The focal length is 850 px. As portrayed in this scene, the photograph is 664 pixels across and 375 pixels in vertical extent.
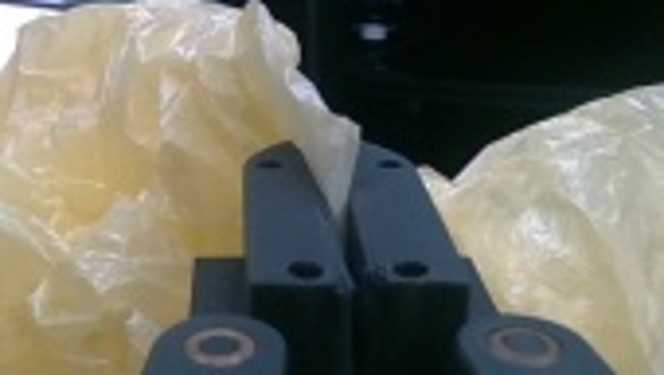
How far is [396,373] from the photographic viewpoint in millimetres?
83

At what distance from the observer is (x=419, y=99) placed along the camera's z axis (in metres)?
1.543

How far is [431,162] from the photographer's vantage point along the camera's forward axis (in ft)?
5.155

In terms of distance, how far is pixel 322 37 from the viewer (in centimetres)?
158.9

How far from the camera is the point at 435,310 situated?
0.267 feet

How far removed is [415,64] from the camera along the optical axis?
159.6cm

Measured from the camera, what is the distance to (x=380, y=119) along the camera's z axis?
1639mm
